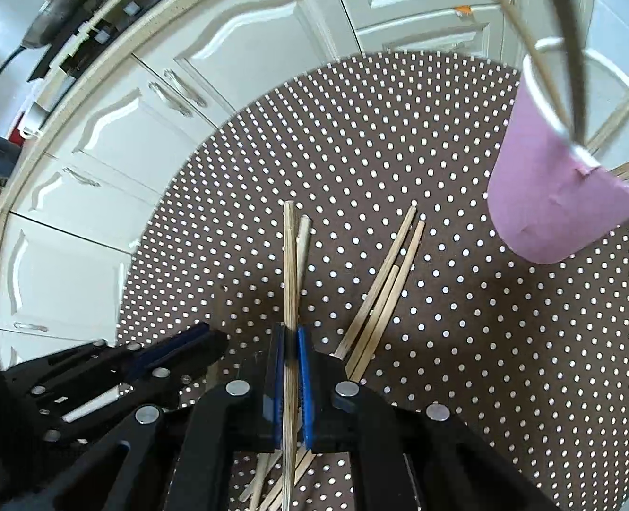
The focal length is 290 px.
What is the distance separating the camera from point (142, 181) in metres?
0.762

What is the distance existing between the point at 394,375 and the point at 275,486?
4.74 inches

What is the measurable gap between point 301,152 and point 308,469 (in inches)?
9.41

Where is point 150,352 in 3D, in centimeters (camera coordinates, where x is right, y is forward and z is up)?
(-7.9, 12.0, -4.8)

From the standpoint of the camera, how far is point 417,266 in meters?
0.175

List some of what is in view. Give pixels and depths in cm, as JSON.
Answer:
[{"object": "worktop", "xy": [454, 329], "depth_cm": 15.7}]

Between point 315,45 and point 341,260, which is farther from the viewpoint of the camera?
point 315,45

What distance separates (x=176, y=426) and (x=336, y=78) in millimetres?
279

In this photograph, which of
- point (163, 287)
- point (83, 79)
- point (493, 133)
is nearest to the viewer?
point (493, 133)

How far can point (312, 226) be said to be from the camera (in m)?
0.206

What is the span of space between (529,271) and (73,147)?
2.956ft

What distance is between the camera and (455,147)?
0.183 meters

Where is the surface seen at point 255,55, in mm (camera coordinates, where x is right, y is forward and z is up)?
(-112, 491, 413)

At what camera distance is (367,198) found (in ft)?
0.648

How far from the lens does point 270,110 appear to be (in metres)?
0.252

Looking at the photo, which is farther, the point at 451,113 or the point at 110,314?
the point at 110,314

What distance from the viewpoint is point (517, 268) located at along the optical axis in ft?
0.496

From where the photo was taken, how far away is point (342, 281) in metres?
0.189
